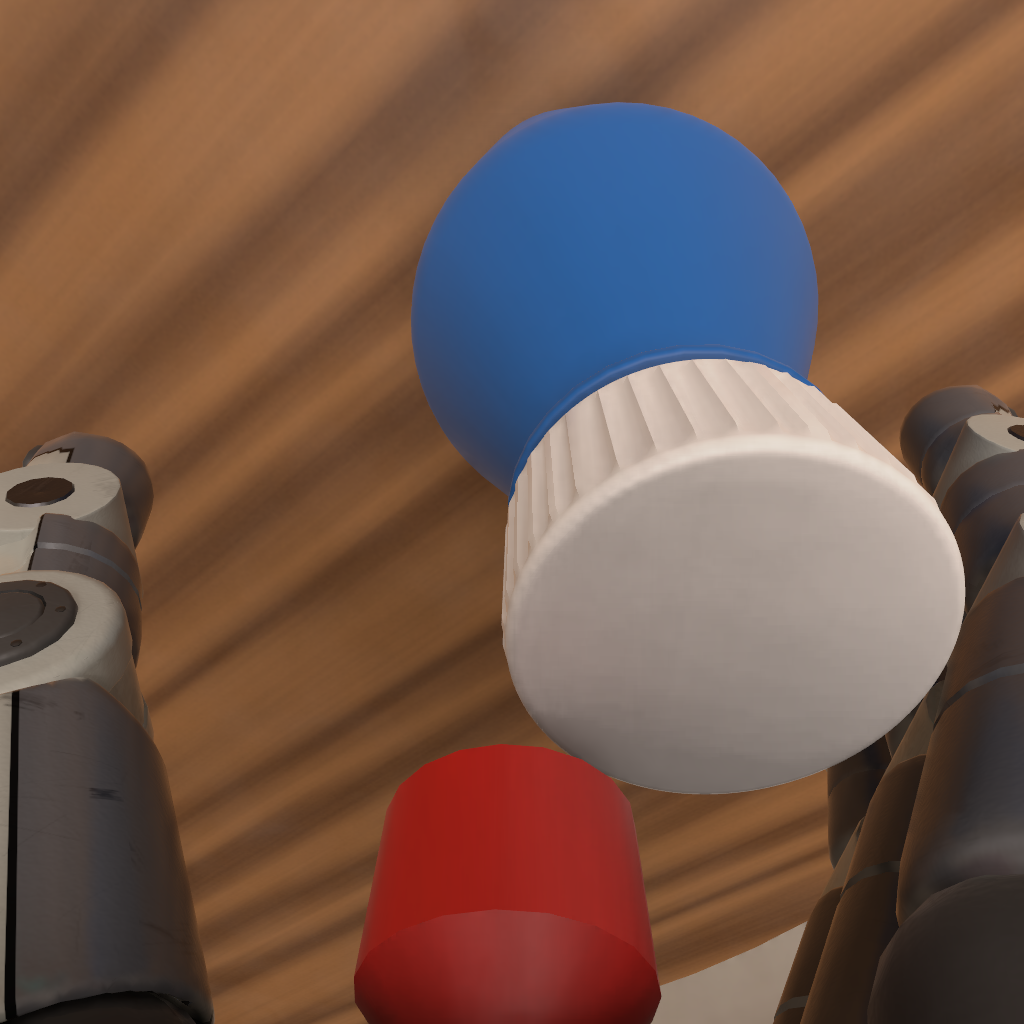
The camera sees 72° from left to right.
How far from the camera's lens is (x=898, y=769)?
3.85 inches

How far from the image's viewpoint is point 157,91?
8.76 inches

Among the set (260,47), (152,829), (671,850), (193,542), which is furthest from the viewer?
(671,850)

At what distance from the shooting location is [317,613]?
325 millimetres

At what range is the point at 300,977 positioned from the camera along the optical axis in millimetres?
481

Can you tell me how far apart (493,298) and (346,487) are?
0.711ft

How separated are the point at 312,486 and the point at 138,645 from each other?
0.596 ft

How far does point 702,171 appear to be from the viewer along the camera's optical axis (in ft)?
0.294

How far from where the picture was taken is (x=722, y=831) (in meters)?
0.398

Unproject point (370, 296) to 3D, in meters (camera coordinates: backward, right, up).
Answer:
(-0.253, -0.051, 0.078)

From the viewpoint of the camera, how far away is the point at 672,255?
76mm

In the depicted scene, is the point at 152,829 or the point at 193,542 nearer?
the point at 152,829

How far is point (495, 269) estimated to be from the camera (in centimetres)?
8.8

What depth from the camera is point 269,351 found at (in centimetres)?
26.4

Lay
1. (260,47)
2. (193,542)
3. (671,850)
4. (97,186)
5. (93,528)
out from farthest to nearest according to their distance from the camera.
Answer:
1. (671,850)
2. (193,542)
3. (97,186)
4. (260,47)
5. (93,528)

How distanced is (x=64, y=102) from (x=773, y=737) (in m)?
0.280

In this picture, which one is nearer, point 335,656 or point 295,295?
point 295,295

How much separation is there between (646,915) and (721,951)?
0.509 meters

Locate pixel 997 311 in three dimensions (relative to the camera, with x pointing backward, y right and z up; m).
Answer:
(-0.252, 0.175, 0.072)

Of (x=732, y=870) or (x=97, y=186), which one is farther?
(x=732, y=870)

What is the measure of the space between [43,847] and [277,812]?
367mm

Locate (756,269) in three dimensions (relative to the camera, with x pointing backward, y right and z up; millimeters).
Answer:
(-81, 28, 28)

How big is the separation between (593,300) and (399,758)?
343 mm
